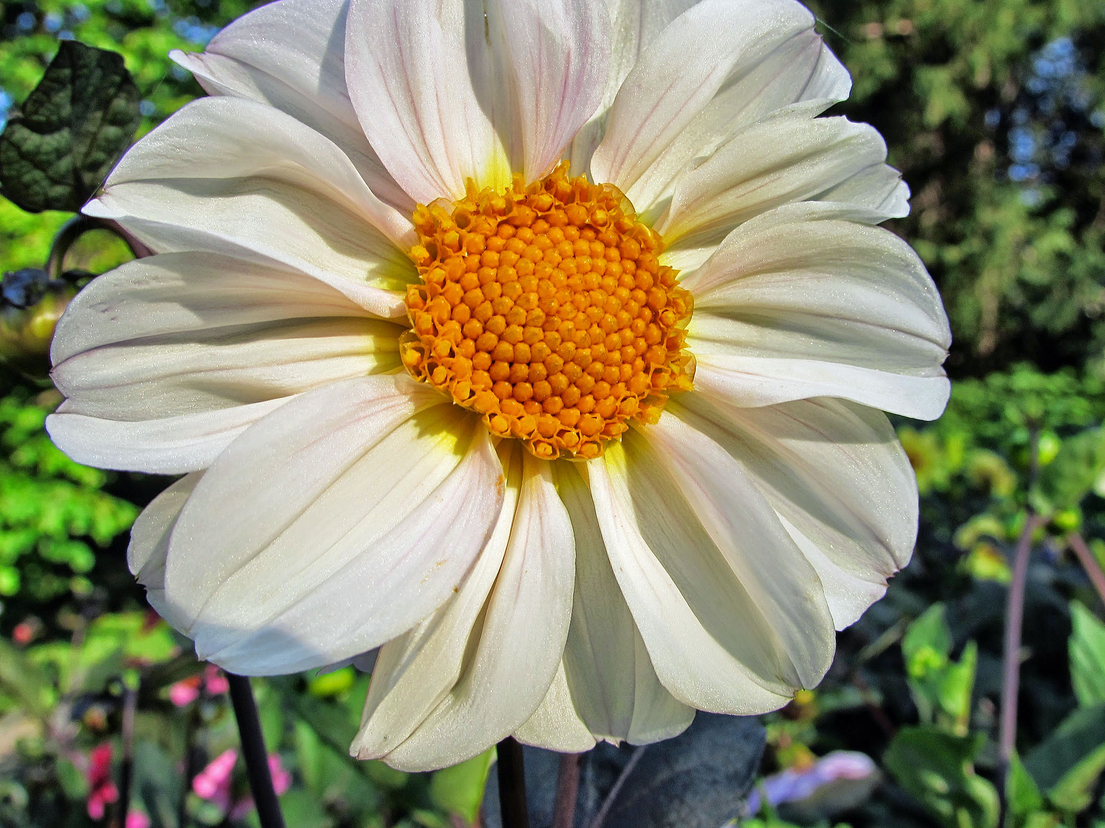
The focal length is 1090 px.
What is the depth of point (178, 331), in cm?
10.7
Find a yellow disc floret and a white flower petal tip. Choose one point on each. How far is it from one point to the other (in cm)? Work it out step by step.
Yellow disc floret: at (548, 314), depth ≈ 11.8 cm
White flower petal tip: at (199, 357), depth ≈ 10.7 cm
Offset across the image ≈ 3.4 cm
Depth offset = 11.8 − 10.7 = 1.1 cm
Distance = √(offset across the image² + depth offset²) = √(3.4² + 1.1²) = 3.6 cm
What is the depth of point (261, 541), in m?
0.102
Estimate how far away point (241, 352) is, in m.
0.109
